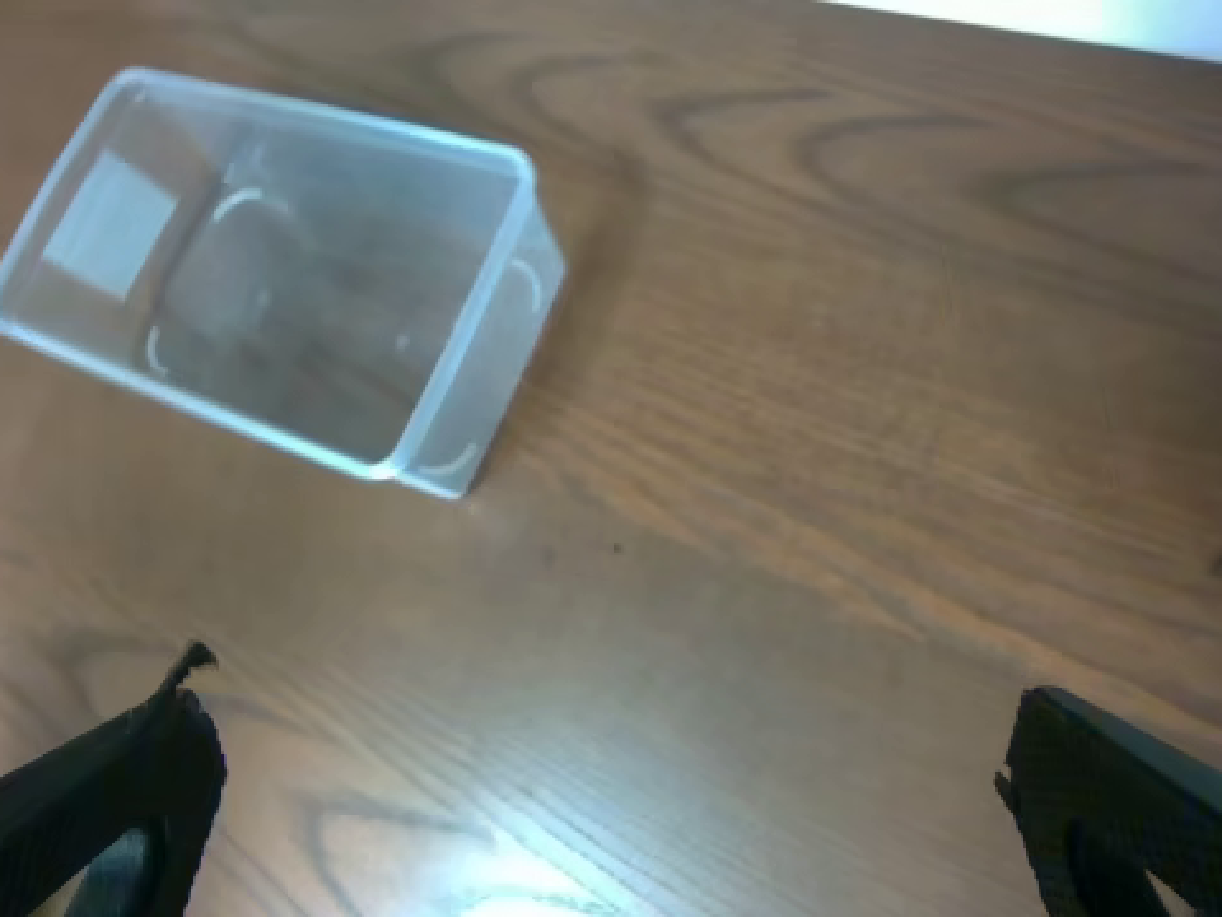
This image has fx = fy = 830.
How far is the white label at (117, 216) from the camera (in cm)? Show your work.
True size ≈ 7.9 cm
Edge pixels: (81, 281), (142, 174)
Apparent size = √((142 - 81)² + (281 - 174)²) = 123 px
Distance from the camera = focal length · true size / apparent size = 830 · 7.9 / 123 = 53.3 cm
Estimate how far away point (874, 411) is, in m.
0.437
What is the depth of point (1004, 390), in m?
0.422
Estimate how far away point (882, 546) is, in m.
0.416
